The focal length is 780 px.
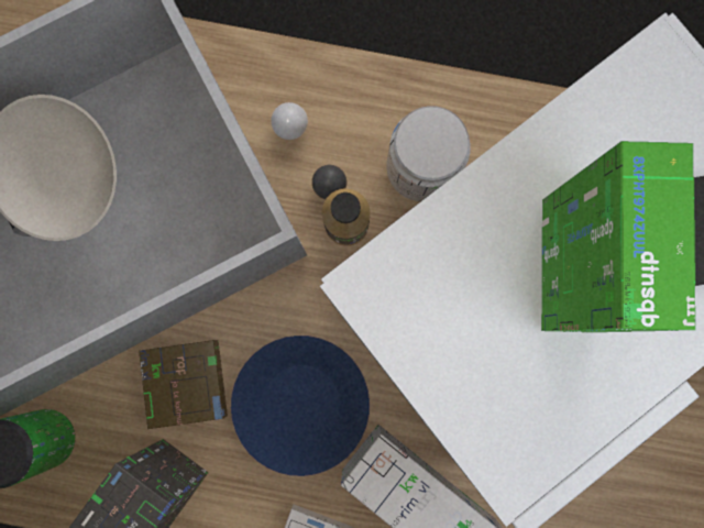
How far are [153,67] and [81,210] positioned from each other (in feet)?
0.674

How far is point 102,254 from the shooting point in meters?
0.883

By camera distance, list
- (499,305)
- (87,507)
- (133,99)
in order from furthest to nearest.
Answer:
(133,99), (87,507), (499,305)

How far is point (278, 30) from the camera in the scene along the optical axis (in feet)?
5.698

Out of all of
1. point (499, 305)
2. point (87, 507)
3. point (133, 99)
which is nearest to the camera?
point (499, 305)

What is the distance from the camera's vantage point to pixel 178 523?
0.857m

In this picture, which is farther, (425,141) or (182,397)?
(182,397)

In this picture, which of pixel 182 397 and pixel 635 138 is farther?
pixel 182 397

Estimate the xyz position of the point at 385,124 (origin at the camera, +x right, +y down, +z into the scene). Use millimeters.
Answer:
(39, -161, 899)

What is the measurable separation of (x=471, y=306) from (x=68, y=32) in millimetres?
496

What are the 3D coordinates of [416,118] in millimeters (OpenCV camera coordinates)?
(65, -147, 784)

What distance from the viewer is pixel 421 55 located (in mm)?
1730

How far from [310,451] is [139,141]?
404mm

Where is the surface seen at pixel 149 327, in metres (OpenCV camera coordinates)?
(-0.208, 0.065, 0.796)

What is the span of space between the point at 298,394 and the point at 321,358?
0.049m

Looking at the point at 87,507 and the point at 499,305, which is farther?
the point at 87,507

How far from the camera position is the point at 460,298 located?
21.93 inches

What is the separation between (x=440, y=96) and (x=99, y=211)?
403 mm

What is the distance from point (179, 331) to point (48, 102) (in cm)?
28.1

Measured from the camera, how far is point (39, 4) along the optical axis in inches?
36.02

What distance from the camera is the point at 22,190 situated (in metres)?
0.812

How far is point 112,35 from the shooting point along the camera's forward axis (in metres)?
0.816

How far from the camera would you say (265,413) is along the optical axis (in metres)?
0.864
